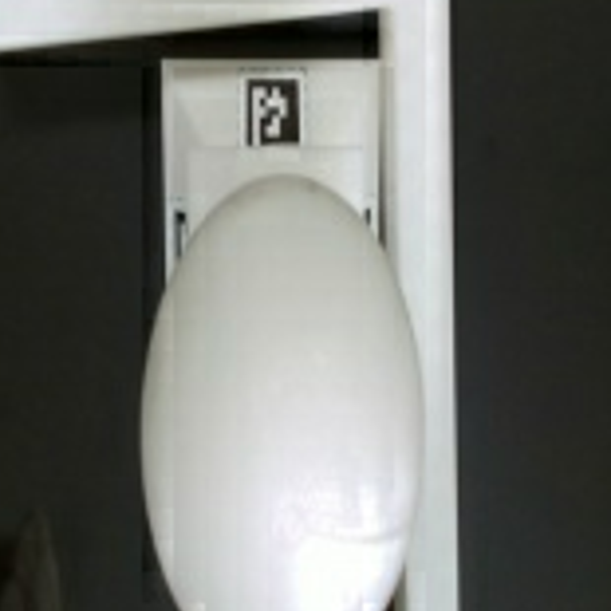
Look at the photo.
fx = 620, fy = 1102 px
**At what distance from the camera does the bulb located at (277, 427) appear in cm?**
~12.3 centimeters

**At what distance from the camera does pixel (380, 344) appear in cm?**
~12.8 centimeters

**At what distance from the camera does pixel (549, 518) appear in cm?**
~27.8 centimeters

